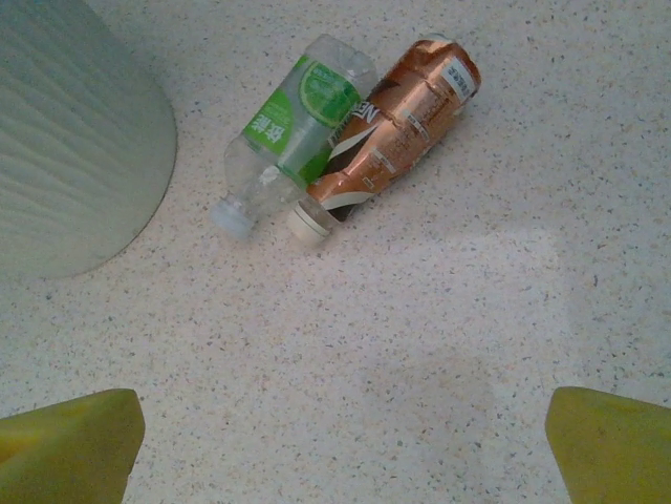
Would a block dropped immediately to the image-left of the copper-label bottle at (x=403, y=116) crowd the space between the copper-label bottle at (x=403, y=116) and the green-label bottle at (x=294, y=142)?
Yes
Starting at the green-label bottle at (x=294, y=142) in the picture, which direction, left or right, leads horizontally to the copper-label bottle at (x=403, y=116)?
Right
